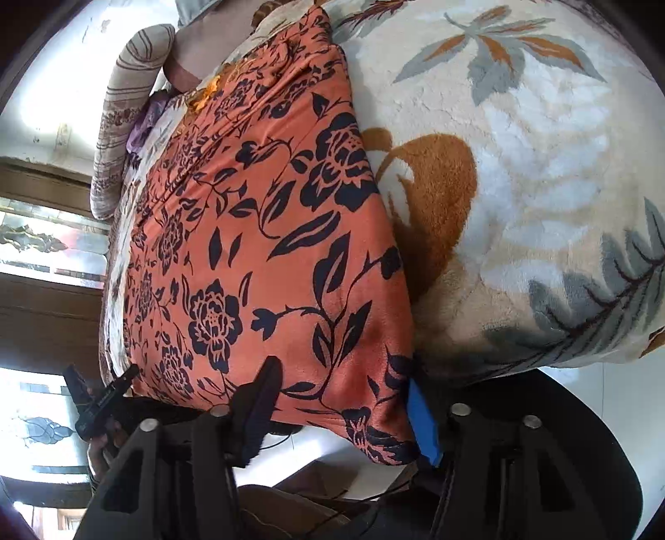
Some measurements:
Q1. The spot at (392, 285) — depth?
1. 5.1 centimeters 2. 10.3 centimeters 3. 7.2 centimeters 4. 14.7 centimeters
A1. 2. 10.3 centimeters

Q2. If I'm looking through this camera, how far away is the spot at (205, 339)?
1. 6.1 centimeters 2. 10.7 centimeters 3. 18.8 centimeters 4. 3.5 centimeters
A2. 3. 18.8 centimeters

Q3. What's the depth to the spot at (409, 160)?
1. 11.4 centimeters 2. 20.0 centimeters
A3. 1. 11.4 centimeters

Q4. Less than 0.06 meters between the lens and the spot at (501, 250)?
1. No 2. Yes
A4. 1. No

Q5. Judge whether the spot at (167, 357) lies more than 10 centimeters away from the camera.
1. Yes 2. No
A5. 1. Yes

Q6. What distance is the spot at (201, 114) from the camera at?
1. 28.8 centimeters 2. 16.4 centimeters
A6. 1. 28.8 centimeters

